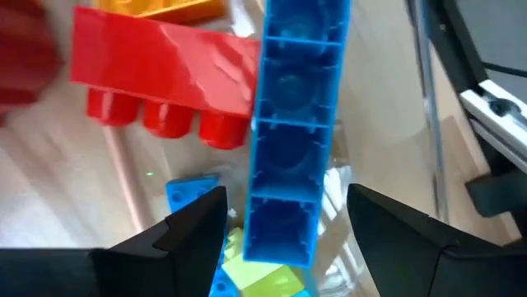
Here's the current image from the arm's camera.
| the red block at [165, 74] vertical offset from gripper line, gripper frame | 46 millimetres up. |
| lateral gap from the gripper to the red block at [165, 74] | 60 millimetres to the left. |
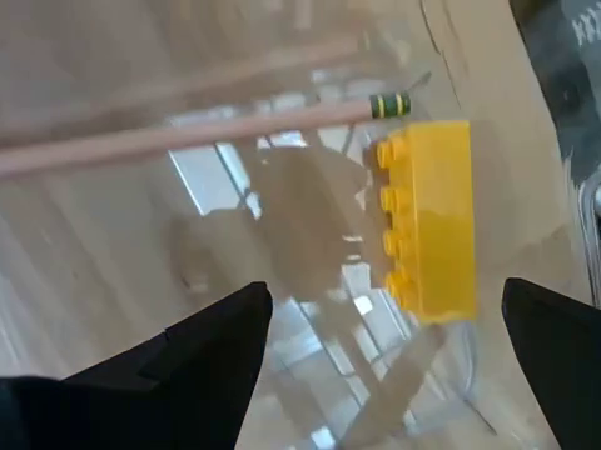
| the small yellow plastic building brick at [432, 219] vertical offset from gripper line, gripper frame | 11 millimetres up. |
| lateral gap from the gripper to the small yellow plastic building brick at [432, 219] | 17 millimetres to the right. |
